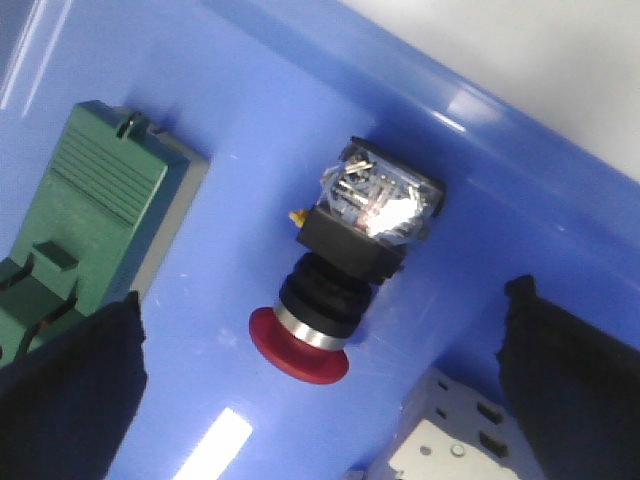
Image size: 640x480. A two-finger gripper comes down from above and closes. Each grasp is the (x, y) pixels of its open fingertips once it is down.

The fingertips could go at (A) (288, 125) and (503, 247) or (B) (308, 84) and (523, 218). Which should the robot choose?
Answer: A

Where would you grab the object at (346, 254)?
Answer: [[258, 244], [475, 255]]

